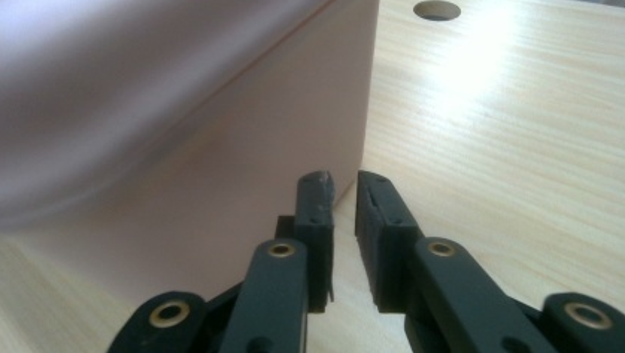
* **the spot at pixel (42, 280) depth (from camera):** 18.6 cm.
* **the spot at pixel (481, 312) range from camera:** 5.3 cm.
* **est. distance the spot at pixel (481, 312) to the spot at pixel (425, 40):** 31.2 cm.
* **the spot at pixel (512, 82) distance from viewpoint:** 26.6 cm.
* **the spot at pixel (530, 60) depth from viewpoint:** 28.3 cm.
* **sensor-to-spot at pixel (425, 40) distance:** 31.2 cm.
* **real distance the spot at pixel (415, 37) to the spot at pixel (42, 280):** 34.9 cm.
